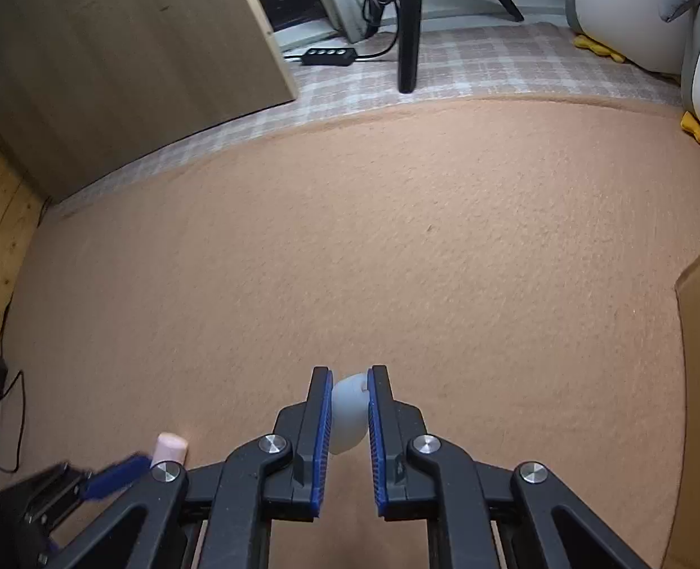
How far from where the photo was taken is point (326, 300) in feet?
0.671

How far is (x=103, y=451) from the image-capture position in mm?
217

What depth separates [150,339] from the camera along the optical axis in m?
0.244

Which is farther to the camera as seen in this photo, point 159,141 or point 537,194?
point 159,141

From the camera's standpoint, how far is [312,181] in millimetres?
251

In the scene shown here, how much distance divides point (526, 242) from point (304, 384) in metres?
0.148

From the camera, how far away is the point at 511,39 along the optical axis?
261 millimetres

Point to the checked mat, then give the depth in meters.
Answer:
(488, 60), 0.256 meters

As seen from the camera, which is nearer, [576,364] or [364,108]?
[576,364]

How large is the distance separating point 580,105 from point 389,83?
0.556 ft

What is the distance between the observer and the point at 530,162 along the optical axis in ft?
0.645

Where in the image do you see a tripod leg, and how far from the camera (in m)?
(409,9), 0.217 m

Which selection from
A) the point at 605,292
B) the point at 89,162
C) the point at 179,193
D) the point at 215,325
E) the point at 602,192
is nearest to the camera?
the point at 605,292

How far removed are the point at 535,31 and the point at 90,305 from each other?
561mm

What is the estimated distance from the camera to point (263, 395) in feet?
0.634

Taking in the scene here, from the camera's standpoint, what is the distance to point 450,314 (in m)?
0.177

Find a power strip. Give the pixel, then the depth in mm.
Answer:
(330, 57), 318 mm

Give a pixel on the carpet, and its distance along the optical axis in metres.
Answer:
[403,234], 0.206 metres

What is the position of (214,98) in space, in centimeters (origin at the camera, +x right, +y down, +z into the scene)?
(-14.5, -20.0, 31.6)

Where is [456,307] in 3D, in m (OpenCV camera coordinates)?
(0.056, 0.012, 0.177)

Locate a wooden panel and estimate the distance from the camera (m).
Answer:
(121, 37), 0.242 m

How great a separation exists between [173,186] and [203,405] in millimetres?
235
